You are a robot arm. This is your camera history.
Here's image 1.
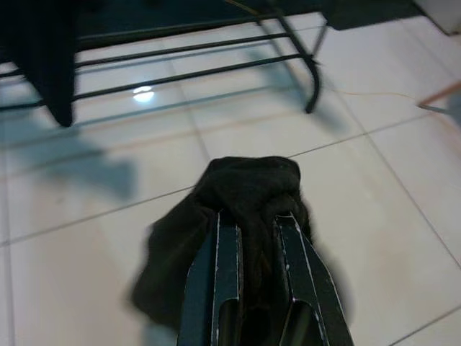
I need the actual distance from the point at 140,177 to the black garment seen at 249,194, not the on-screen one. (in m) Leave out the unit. 0.812
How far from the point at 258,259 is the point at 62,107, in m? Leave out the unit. 0.708
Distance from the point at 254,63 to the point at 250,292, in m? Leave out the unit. 0.997
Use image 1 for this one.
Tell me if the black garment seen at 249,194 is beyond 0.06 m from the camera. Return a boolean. True
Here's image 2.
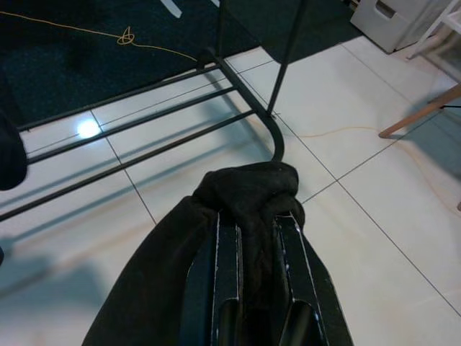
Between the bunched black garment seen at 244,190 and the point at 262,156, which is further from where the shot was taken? point at 262,156
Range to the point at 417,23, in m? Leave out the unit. 1.260
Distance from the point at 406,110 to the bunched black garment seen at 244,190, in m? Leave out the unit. 1.326
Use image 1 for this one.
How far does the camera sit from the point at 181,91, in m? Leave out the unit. 0.996
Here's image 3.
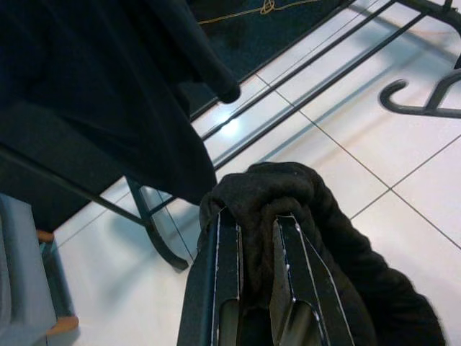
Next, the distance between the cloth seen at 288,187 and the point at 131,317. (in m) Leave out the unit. 0.934
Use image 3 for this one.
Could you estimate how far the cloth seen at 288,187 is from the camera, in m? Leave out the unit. 0.105
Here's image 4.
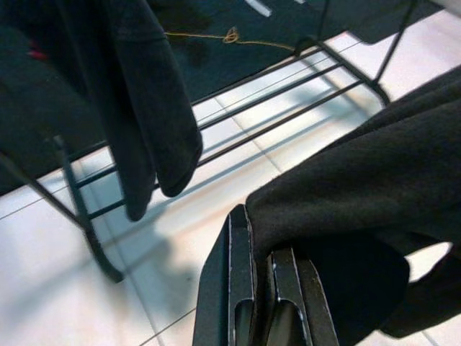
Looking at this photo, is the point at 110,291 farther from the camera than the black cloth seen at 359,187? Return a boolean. True
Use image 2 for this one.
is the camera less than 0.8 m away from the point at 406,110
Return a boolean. False
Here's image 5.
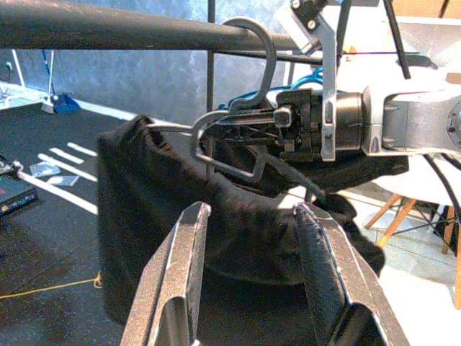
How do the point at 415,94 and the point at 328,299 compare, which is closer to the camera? point at 328,299
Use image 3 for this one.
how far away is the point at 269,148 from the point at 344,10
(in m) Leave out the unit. 0.620
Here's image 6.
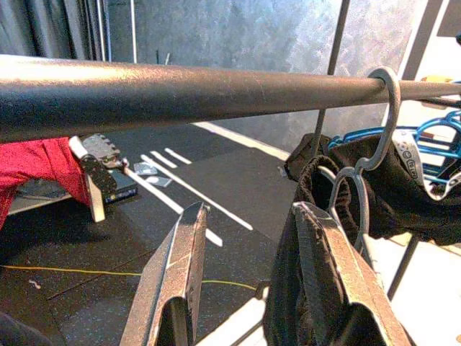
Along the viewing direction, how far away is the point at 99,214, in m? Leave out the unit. 1.413
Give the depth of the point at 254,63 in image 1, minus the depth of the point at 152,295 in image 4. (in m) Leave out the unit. 0.198
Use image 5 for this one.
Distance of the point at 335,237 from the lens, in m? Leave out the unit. 0.081
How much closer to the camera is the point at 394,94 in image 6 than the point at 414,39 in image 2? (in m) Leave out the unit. 1.187
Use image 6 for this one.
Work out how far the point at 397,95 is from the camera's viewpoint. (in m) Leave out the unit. 0.197
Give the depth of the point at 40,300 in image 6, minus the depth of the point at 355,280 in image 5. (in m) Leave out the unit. 0.940
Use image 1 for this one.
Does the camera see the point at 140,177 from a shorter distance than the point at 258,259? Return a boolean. False
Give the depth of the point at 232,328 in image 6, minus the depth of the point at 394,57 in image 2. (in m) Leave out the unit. -0.365
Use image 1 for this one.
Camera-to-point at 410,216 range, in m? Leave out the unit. 0.899
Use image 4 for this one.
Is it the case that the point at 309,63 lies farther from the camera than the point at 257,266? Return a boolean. True
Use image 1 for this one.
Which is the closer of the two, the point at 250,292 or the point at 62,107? point at 250,292
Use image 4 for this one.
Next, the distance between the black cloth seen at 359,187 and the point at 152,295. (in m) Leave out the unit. 0.826
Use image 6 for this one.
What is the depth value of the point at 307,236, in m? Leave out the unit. 0.091
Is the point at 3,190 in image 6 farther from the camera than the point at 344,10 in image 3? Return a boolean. False
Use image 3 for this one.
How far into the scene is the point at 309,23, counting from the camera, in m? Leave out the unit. 1.101
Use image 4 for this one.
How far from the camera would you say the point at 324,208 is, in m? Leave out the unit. 0.080
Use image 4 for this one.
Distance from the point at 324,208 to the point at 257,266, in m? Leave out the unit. 0.025
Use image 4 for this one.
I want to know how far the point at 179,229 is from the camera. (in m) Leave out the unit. 0.875
